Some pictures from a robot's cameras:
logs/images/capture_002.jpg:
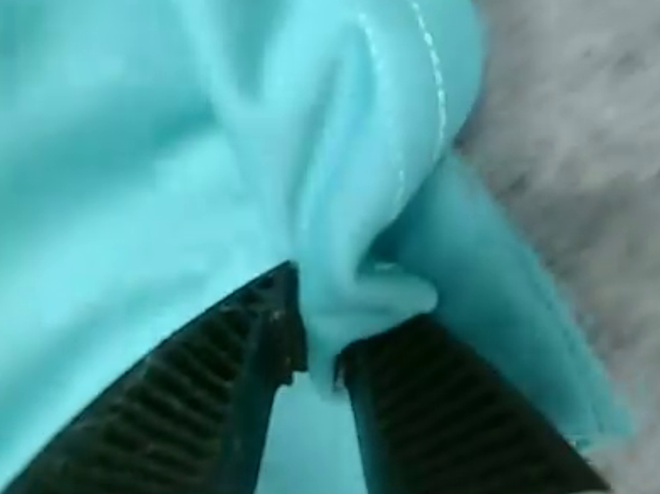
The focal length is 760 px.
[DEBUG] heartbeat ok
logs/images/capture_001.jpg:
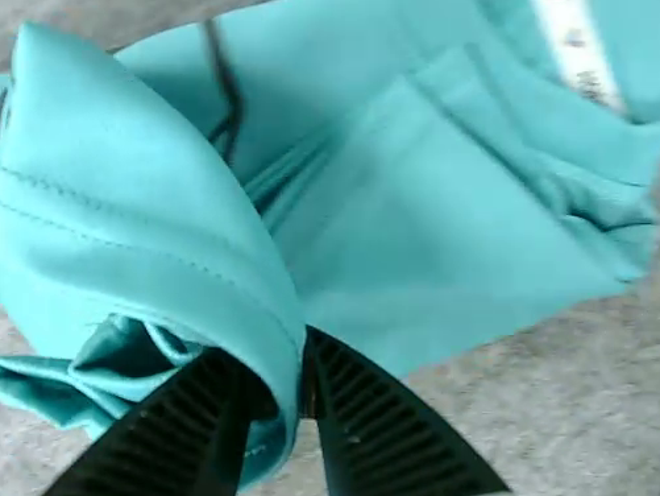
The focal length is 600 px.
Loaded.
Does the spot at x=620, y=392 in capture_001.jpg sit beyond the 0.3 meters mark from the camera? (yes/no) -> No
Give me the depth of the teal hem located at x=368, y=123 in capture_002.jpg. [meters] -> 0.110 meters
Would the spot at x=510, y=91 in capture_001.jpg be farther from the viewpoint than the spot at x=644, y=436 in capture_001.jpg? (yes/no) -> No
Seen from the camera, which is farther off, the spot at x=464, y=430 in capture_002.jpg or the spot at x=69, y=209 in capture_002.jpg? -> The spot at x=69, y=209 in capture_002.jpg
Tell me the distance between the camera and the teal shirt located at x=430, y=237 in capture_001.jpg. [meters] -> 0.184 meters
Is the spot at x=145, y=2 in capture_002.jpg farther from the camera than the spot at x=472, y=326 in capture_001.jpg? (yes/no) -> No
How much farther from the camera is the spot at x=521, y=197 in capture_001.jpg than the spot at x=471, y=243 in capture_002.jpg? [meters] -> 0.055 meters
